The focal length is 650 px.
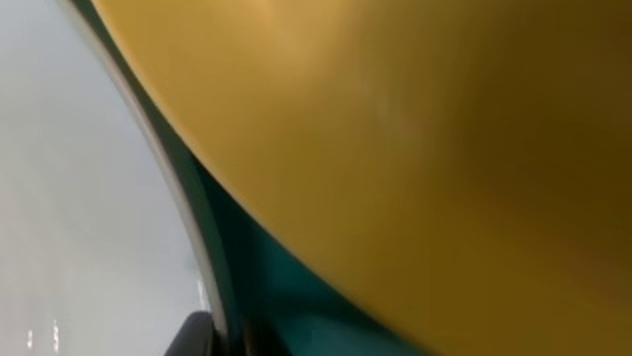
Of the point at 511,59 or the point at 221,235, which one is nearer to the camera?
the point at 511,59

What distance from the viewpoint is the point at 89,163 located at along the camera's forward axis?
0.113 m

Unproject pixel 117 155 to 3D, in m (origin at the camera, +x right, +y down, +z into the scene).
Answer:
(-0.035, -0.004, 0.110)

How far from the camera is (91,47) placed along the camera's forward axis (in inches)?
4.05

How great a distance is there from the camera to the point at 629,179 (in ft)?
0.290

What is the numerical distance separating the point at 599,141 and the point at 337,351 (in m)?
0.052

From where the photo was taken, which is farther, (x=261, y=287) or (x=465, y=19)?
(x=261, y=287)

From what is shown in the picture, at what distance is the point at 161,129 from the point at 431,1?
45 mm

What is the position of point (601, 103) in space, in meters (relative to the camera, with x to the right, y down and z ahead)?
(0.036, -0.010, 0.087)

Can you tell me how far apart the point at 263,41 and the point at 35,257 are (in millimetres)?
66

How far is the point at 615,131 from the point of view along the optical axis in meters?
0.087

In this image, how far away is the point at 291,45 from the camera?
9.4cm

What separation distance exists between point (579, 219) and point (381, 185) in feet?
0.084

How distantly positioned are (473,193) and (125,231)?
0.060 m

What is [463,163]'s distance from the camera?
0.307ft

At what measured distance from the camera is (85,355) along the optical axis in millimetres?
124

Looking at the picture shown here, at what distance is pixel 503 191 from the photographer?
93 millimetres

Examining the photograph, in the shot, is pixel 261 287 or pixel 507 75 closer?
pixel 507 75

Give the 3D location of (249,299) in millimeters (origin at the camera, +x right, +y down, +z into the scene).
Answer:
(-12, 21, 113)

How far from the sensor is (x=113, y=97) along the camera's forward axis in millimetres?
108

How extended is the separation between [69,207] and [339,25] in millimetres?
62
